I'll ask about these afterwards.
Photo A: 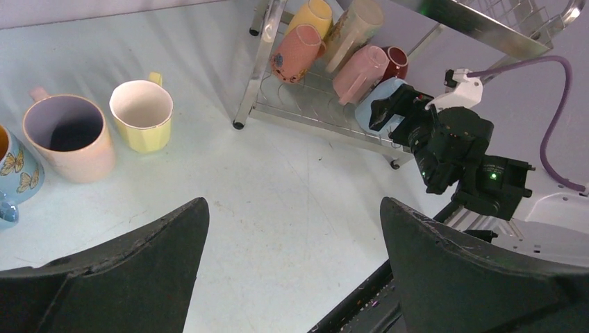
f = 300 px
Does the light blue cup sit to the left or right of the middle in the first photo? Left
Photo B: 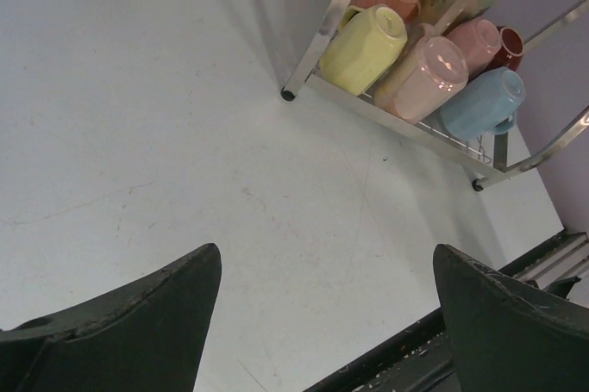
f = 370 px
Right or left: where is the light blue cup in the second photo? Right
